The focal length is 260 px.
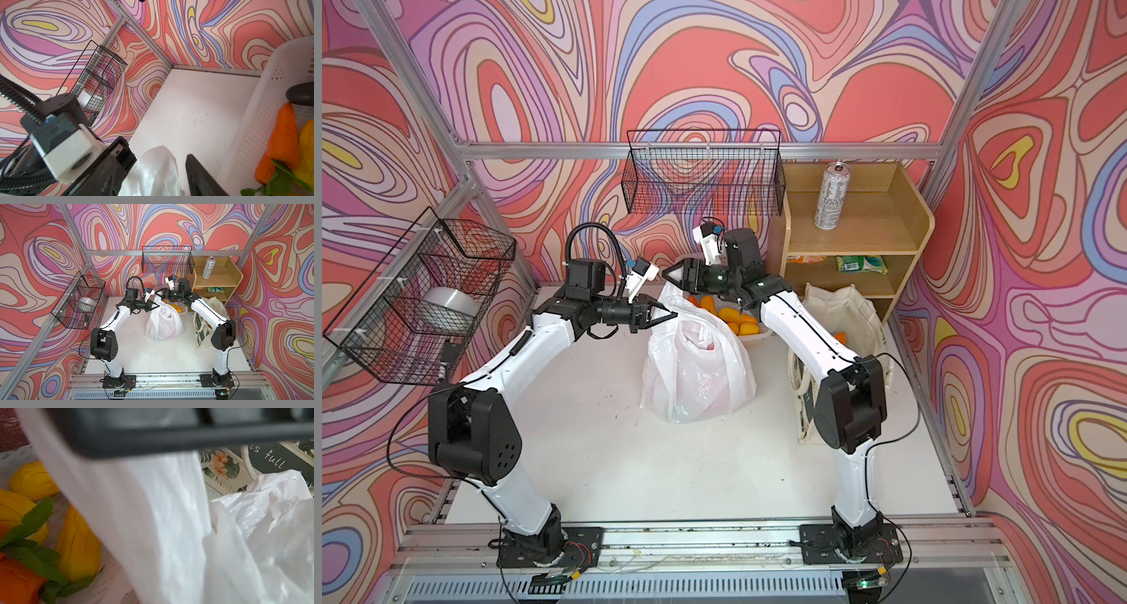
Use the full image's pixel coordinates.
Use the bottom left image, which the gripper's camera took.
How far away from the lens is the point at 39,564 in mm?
283

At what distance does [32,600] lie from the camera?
305 millimetres

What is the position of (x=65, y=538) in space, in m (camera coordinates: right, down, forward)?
(-0.091, 0.029, 0.324)

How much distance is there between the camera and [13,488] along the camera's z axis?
356 millimetres

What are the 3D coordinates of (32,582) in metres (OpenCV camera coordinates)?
(-0.110, 0.064, 0.301)

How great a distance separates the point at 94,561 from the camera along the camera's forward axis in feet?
1.056

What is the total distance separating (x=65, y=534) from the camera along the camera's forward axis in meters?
0.328

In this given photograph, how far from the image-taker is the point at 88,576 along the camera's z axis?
1.031 ft

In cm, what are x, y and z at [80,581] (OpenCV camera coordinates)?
(-7.2, 6.9, 31.2)

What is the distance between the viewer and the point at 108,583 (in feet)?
0.887

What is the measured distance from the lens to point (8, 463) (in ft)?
1.291

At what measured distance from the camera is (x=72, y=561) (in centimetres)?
31.0
